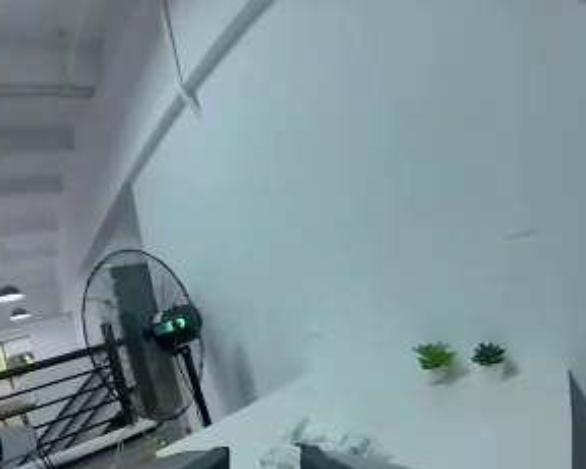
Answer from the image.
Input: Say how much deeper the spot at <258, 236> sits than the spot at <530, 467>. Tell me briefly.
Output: Looks like 0.9 m.
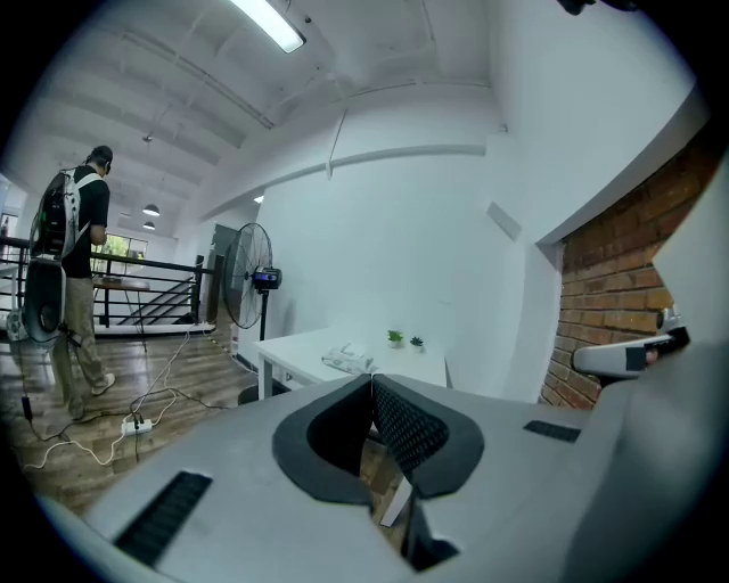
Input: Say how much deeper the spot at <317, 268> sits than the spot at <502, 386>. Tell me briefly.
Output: Looks like 0.6 m.
